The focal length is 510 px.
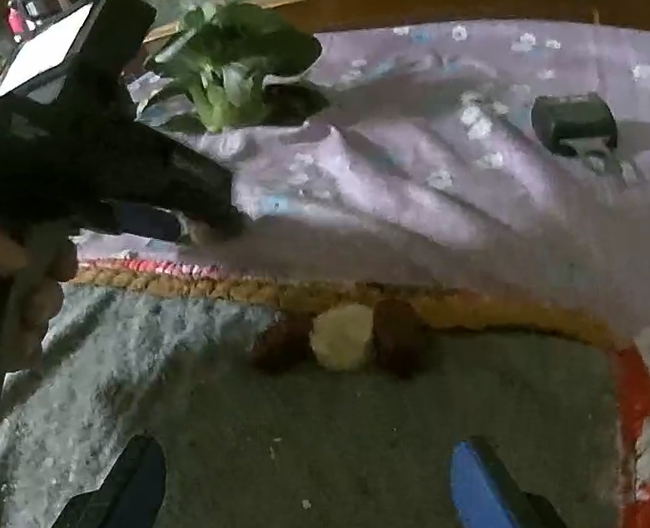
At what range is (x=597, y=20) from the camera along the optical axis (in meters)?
0.965

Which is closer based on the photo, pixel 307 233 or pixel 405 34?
pixel 307 233

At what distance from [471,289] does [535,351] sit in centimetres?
4.7

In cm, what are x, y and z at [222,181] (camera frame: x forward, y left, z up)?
(22.2, 4.5, 3.7)

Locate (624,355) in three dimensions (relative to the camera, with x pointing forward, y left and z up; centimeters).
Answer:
(15.4, -10.4, -2.9)

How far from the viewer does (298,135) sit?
0.370 metres

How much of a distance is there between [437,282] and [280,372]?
77 millimetres

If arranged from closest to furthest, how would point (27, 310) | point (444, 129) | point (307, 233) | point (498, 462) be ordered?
point (498, 462) → point (27, 310) → point (307, 233) → point (444, 129)

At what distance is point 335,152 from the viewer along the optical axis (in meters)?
0.336

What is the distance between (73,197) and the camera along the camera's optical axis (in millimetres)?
160

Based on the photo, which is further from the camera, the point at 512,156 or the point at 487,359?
the point at 512,156

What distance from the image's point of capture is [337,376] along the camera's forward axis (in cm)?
19.3

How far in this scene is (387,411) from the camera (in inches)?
6.89

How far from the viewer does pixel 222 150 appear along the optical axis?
1.275 ft

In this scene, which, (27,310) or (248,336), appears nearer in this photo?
(27,310)

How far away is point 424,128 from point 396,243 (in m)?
0.140

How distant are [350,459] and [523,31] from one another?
0.497m

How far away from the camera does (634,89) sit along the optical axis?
0.338m

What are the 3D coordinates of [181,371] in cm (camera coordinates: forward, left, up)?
(21.5, 6.2, -4.7)

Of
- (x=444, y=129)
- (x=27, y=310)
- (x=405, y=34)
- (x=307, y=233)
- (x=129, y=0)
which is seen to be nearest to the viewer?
(x=27, y=310)

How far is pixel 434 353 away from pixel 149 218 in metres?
0.180

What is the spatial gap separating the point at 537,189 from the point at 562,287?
3.15 inches

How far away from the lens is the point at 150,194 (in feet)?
0.656
